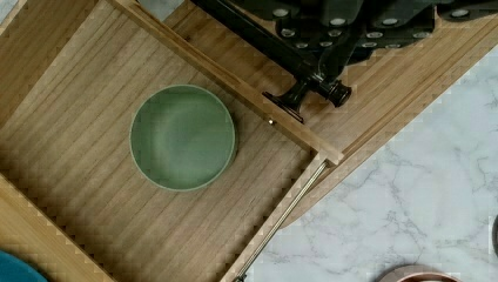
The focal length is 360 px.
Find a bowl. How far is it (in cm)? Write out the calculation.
Pixel: (181, 138)
Edge pixels: (135, 161), (229, 114)
Span in the image = √((229 - 135)² + (161 - 114)²) = 105 px
Real span ≈ 11.5 cm
Distance from the camera = focal length · real span / span in the image = 360 · 11.5 / 105 = 39.4 cm
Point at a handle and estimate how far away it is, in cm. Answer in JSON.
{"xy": [276, 49], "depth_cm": 36.7}
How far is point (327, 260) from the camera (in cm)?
43.0
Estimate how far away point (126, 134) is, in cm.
43.7
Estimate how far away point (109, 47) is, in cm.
44.7
